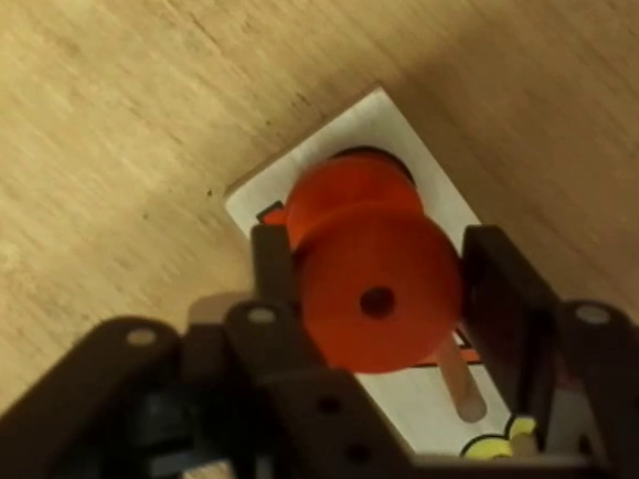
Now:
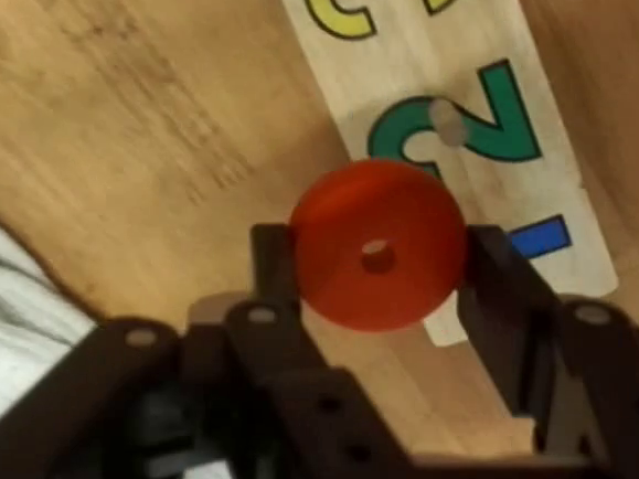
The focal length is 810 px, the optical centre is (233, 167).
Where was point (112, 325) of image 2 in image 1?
on the gripper
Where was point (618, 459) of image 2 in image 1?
on the gripper
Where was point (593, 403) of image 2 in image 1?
on the gripper
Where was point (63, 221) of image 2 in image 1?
out of view
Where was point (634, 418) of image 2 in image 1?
on the gripper
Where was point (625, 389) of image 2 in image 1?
on the gripper
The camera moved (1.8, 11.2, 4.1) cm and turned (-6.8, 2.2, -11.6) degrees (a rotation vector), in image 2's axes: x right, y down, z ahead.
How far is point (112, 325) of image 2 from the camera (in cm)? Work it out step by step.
In image 1: it moves with the camera, so can't triangulate
Depth by eye ≈ 12.0 cm
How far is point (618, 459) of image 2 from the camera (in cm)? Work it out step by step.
In image 1: it moves with the camera, so can't triangulate
Depth by eye ≈ 8.7 cm
